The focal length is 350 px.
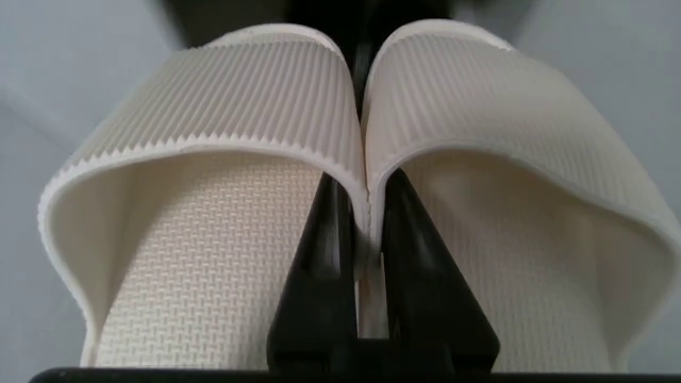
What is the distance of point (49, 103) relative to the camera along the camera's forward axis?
0.432 meters

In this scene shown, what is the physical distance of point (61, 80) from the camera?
381 millimetres

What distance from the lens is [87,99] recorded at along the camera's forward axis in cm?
41.0

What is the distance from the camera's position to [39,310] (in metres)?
0.691

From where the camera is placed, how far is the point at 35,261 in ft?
2.385

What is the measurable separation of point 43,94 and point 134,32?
0.689 feet

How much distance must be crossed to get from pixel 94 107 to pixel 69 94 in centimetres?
2.8

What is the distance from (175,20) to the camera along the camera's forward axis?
0.928ft

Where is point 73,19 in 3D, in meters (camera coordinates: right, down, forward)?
(-0.224, -0.145, 0.297)

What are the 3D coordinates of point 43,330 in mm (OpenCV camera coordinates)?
(-573, 274, 678)

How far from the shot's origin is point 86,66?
0.353 m

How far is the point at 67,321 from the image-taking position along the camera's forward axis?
26.88 inches

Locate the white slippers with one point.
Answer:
(245, 138)
